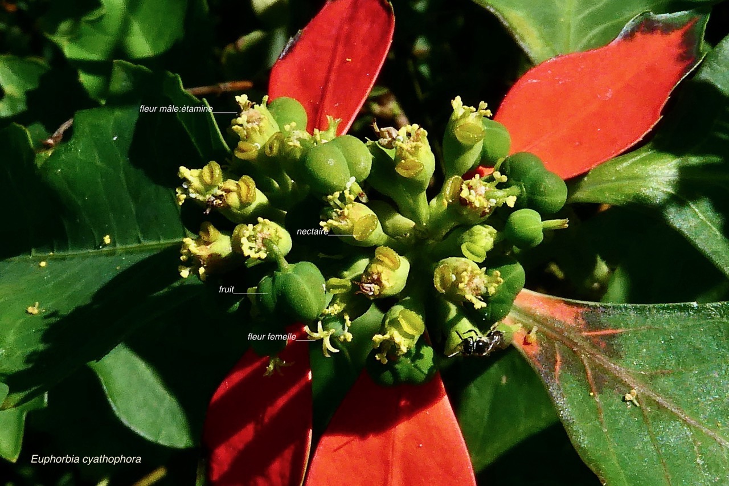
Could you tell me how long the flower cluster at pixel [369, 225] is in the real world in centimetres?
3.1 centimeters
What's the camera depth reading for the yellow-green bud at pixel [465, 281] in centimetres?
8.3 centimeters
